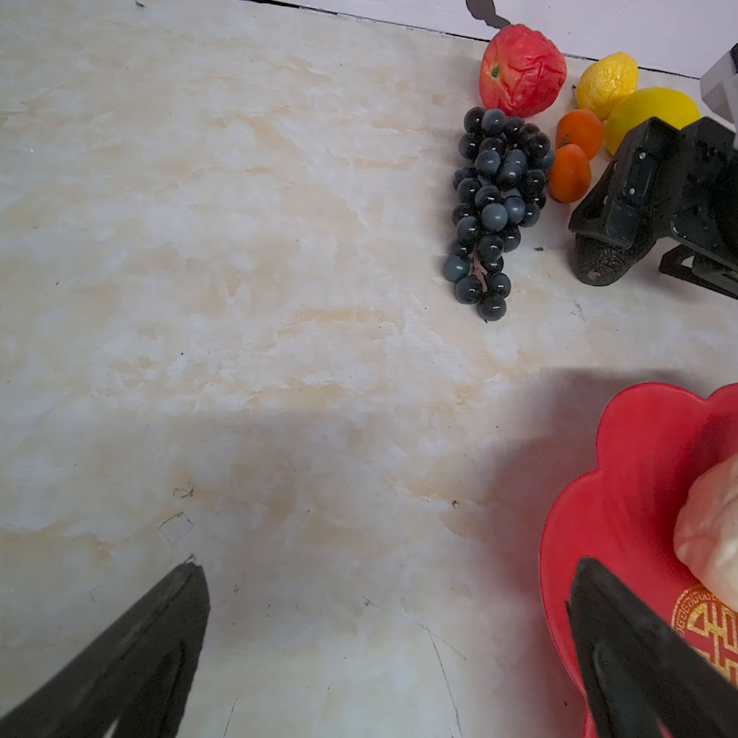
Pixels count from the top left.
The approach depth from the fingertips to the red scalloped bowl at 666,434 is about 5.0 inches.
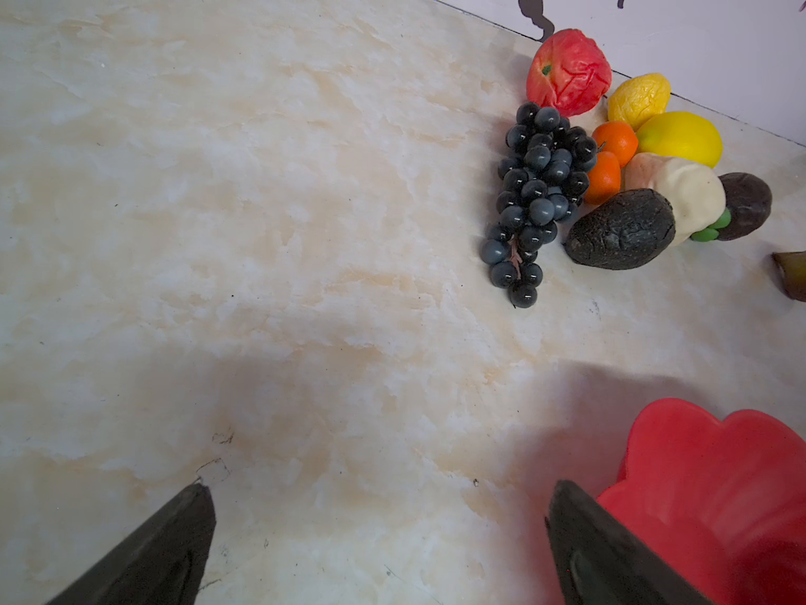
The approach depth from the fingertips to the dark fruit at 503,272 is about 7.0 inches.
